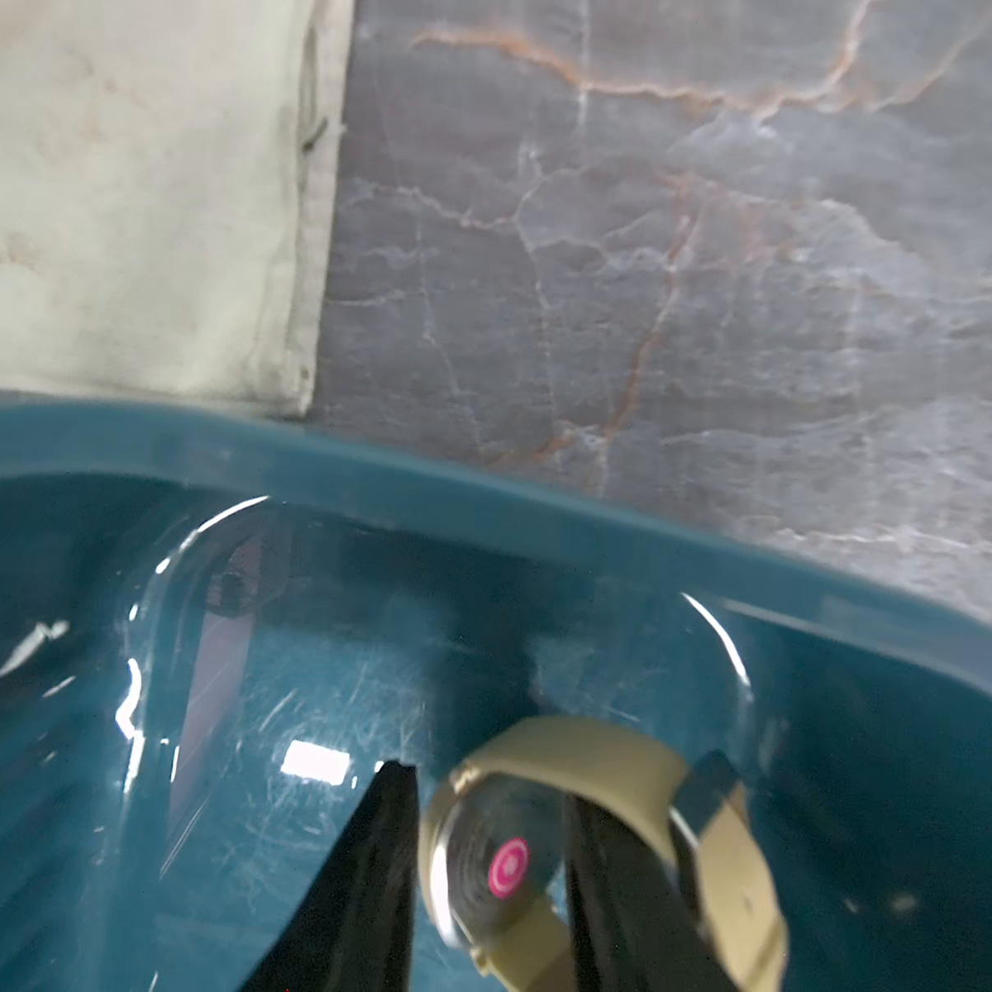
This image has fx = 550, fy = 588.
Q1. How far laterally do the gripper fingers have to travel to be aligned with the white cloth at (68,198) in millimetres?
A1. 73 mm left.

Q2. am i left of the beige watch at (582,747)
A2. Yep.

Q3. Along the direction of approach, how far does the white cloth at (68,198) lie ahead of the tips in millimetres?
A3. 46 mm.

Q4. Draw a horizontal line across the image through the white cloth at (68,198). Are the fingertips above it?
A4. Nope.

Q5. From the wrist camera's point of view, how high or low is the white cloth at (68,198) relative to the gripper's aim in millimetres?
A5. 86 mm up.

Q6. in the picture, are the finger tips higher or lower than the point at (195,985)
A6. Higher.

